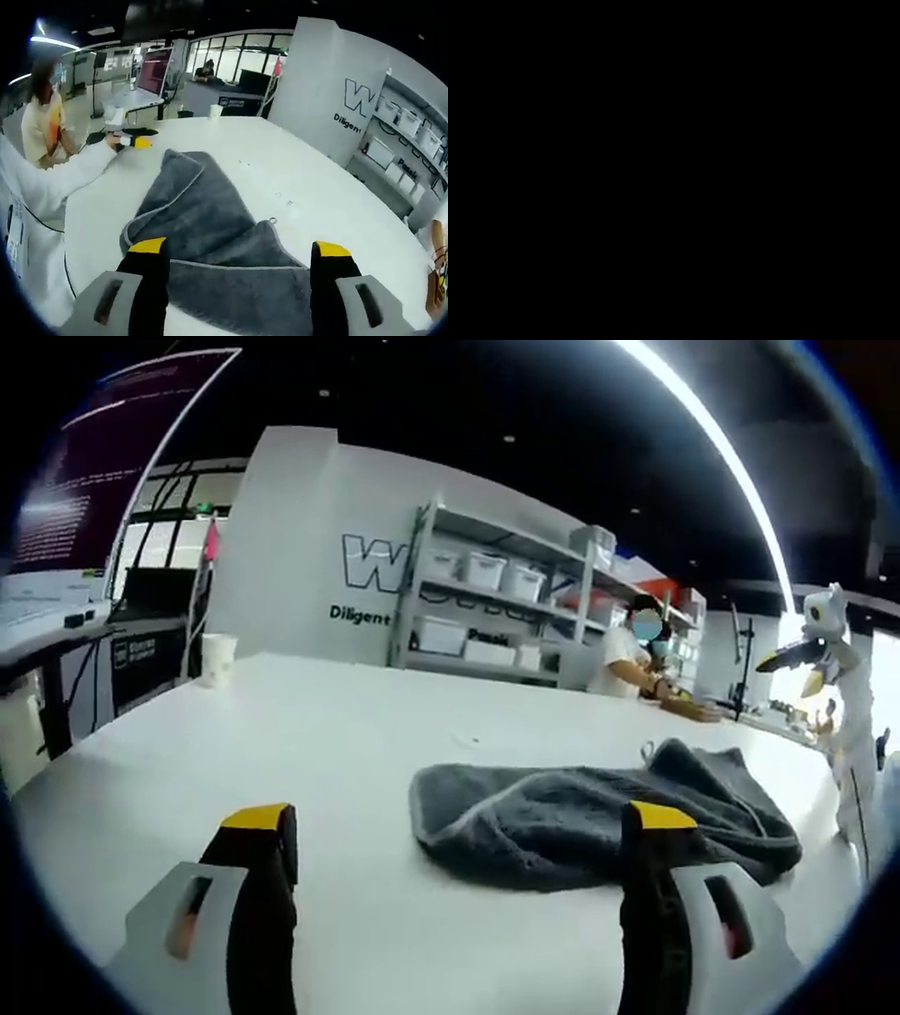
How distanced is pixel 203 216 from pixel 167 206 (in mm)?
84

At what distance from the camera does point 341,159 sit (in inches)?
78.06

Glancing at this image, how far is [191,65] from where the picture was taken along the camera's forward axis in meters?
5.573

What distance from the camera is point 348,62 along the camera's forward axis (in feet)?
4.681

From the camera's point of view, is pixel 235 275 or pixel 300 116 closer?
pixel 235 275

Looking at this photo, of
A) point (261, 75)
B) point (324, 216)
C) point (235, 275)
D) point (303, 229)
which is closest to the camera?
point (235, 275)

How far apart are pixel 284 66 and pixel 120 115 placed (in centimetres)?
285.0

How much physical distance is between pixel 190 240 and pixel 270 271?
0.170 meters

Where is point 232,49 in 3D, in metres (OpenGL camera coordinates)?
(0.203, 3.661, -3.871)

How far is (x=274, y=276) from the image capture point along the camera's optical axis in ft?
0.780

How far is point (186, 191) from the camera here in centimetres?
39.6

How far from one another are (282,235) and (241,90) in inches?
103.86

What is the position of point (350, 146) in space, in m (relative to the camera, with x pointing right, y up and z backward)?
(1.927, 0.340, -1.826)

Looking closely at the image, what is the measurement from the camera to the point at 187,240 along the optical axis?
10.98 inches

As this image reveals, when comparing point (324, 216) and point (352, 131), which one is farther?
point (352, 131)

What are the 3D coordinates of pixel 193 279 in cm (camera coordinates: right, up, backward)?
(-5.5, -18.8, -21.5)

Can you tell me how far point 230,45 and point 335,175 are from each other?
5.134 meters

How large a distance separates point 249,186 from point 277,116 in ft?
8.568

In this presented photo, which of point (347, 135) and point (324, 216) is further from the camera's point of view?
point (347, 135)

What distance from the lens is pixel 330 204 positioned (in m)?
0.455

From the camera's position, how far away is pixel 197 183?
1.400ft

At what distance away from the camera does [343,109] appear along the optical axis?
70.51 inches

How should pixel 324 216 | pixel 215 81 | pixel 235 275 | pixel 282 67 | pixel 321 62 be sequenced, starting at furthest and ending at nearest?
pixel 215 81 → pixel 282 67 → pixel 321 62 → pixel 324 216 → pixel 235 275
